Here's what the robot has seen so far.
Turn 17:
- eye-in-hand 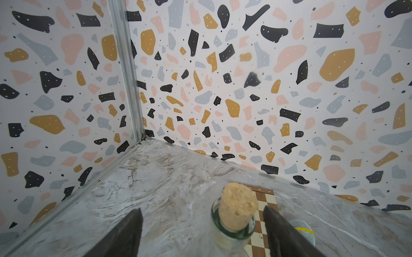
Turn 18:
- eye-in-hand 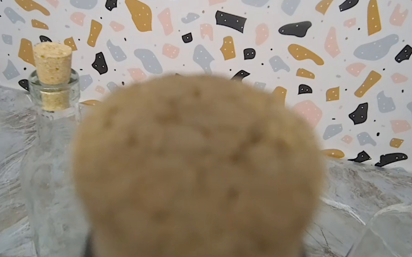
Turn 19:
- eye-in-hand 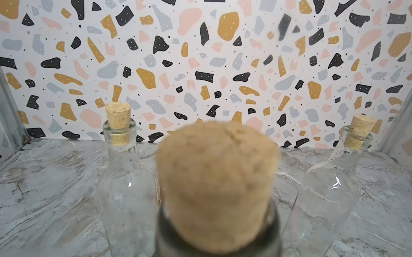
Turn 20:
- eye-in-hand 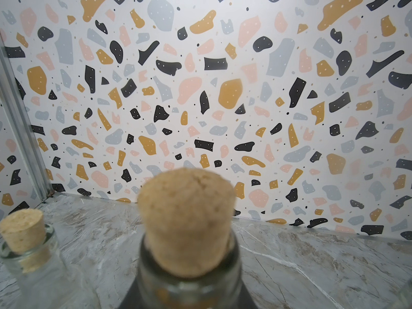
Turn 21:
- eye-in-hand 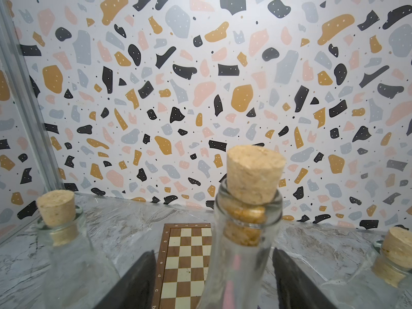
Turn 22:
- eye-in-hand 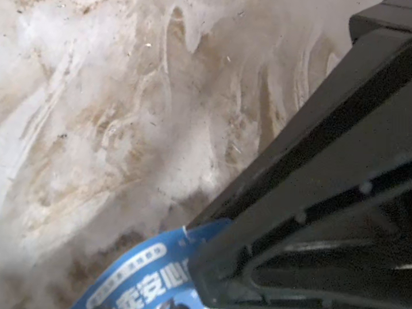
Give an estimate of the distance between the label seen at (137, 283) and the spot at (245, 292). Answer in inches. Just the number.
1.1
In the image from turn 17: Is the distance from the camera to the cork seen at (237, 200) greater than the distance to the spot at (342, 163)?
No
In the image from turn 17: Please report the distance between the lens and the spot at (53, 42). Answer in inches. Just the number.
12.5
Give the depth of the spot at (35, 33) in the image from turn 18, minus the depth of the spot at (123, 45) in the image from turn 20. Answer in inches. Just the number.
6.8
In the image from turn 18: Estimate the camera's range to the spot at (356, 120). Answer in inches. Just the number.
23.8
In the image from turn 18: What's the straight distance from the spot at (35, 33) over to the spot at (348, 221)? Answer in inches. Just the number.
24.5
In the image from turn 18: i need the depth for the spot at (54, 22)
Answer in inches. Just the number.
21.6
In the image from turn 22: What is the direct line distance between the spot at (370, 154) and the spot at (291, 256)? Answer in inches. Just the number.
1.3
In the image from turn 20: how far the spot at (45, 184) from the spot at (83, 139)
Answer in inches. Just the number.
8.7
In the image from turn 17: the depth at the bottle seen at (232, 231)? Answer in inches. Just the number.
3.5
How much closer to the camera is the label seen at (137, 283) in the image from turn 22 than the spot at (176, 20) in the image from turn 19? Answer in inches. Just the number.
15.1
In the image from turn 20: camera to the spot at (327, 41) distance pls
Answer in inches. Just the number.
15.3
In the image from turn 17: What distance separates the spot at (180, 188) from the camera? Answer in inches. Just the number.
16.1
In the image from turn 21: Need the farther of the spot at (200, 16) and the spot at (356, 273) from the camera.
spot at (200, 16)
